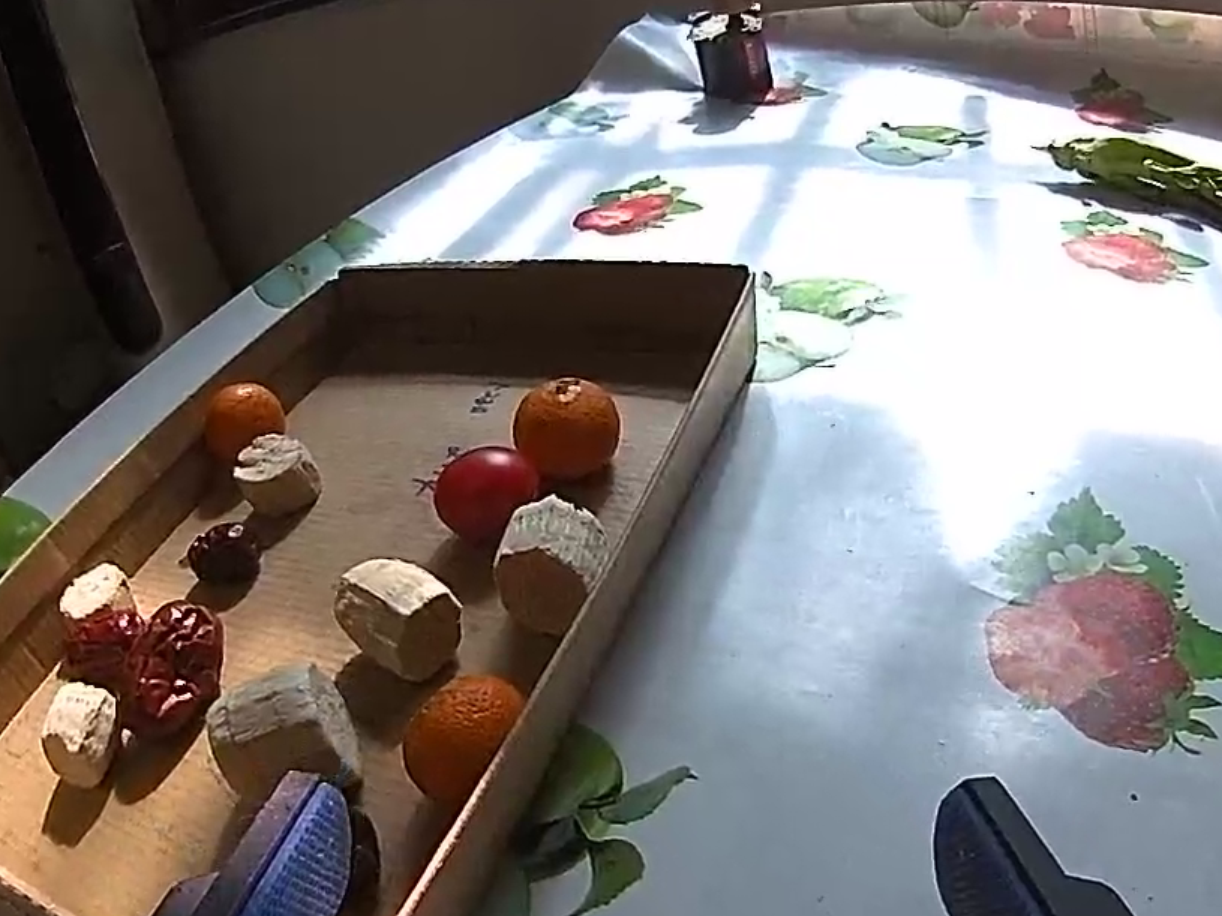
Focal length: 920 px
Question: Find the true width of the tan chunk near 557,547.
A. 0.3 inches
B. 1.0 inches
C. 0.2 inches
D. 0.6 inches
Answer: B.

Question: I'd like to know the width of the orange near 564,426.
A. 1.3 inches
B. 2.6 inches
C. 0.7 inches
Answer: A.

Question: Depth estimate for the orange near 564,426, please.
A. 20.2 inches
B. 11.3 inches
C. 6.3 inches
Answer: B.

